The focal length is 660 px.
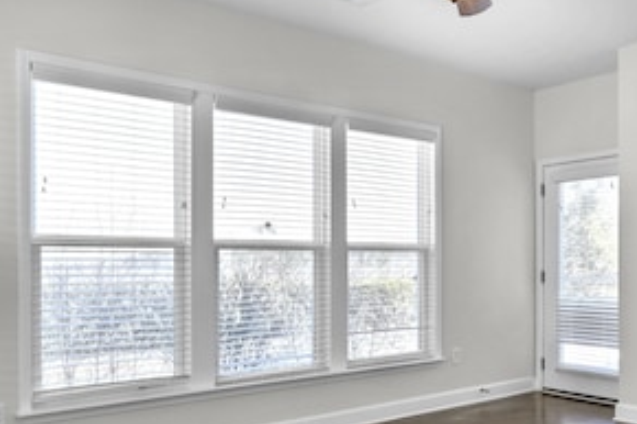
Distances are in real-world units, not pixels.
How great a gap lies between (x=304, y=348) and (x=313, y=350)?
0.08 metres

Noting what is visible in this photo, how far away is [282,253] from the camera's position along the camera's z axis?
4454 mm

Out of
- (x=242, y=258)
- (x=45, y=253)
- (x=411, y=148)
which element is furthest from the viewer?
(x=411, y=148)

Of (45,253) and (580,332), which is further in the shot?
(580,332)

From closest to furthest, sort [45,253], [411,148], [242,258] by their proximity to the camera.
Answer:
[45,253], [242,258], [411,148]

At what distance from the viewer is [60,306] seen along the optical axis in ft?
11.8

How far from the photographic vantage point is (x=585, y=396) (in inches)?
218

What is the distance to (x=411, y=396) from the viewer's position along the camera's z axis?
5015 millimetres

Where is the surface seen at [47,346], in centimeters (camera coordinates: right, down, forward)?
(-143, 72, 354)

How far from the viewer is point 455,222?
5429 millimetres

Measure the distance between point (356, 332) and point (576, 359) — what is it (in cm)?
221

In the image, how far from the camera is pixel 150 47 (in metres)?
4.01

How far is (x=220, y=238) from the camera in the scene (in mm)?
4156

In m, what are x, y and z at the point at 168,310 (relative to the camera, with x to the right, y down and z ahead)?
(-0.89, 0.60, 3.94)

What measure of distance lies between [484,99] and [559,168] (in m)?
0.95

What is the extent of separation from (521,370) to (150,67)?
13.4 feet

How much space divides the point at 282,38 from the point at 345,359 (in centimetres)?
225

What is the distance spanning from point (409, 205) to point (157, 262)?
2136 mm

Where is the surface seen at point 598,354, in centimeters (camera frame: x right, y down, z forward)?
(241, 123, 547)

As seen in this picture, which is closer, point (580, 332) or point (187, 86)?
point (187, 86)

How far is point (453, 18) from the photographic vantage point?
4448 mm

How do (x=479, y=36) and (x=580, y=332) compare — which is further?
(x=580, y=332)

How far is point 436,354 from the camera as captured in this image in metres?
5.20
